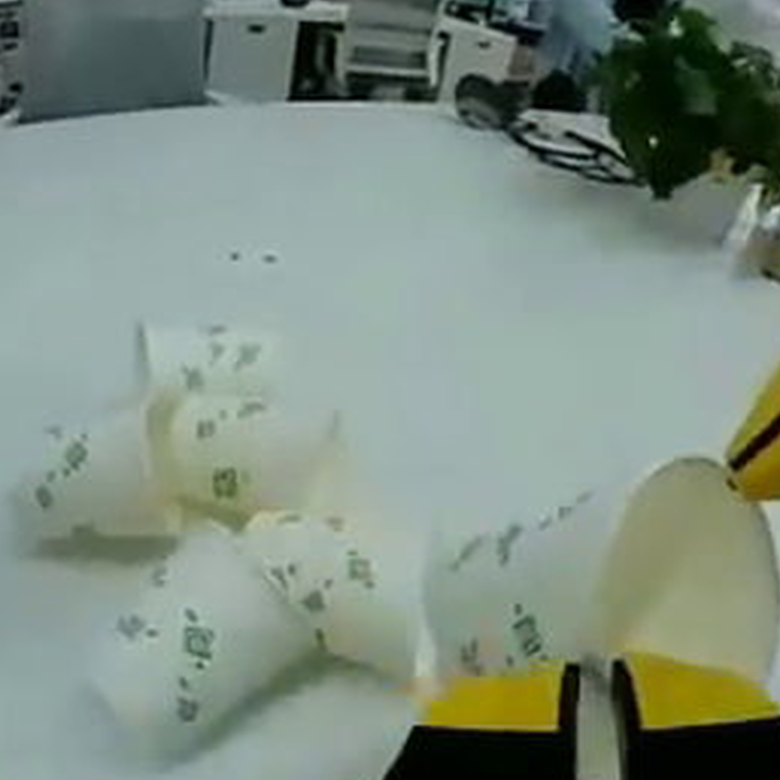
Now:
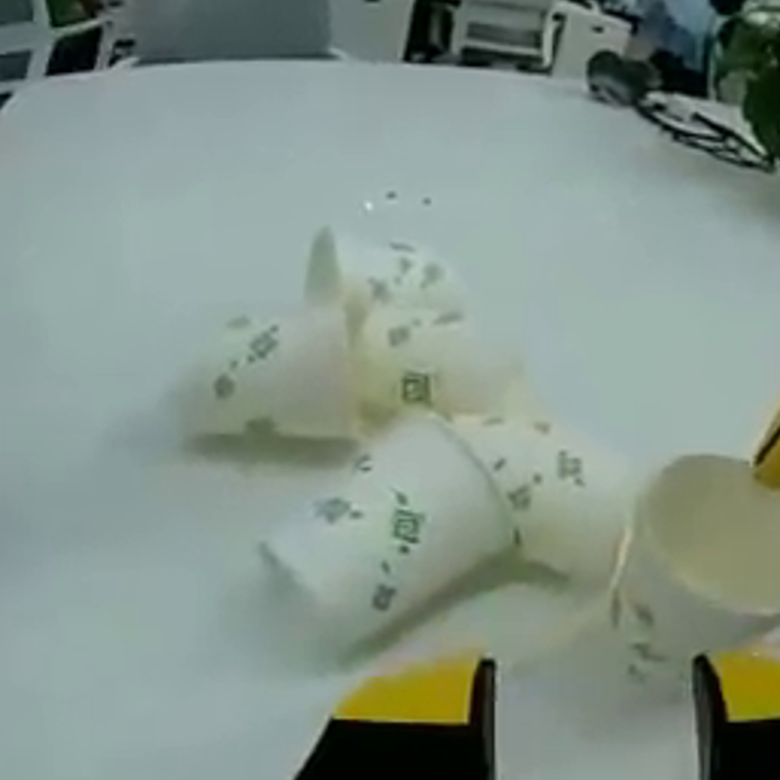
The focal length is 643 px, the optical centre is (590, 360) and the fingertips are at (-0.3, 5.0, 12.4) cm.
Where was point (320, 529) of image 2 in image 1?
[122, 646]
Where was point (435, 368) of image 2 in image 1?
[241, 462]
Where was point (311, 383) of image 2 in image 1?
[124, 489]
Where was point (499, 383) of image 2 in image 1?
[309, 469]
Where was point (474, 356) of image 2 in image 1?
[282, 443]
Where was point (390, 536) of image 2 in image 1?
[184, 652]
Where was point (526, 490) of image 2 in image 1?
[318, 595]
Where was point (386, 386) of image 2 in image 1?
[198, 483]
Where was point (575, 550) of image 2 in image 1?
[375, 649]
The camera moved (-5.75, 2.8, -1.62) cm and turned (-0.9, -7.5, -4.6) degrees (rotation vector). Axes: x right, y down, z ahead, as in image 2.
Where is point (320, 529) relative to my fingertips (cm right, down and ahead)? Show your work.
Match in image 1: (122, 646)
Lens distortion: too large to triangulate
Depth ≈ 20.7 cm
Right of the camera ≈ -9.5 cm
Down from the camera ≈ 6.0 cm
From the fingertips = (right, down, depth) - fingertips = (-9.5, 6.0, 20.7) - (-0.3, 5.0, 12.4) = (-9.2, 1.0, 8.3) cm
Between the fingers? no
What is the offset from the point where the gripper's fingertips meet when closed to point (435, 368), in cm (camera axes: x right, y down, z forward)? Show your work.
Match in image 1: (241, 462)
Lens distortion: too large to triangulate
Depth ≈ 30.8 cm
Right of the camera ≈ -7.6 cm
Down from the camera ≈ 0.4 cm
From the fingertips = (right, down, depth) - fingertips = (-7.6, 0.4, 30.8) - (-0.3, 5.0, 12.4) = (-7.3, -4.6, 18.4) cm
Between the fingers? no
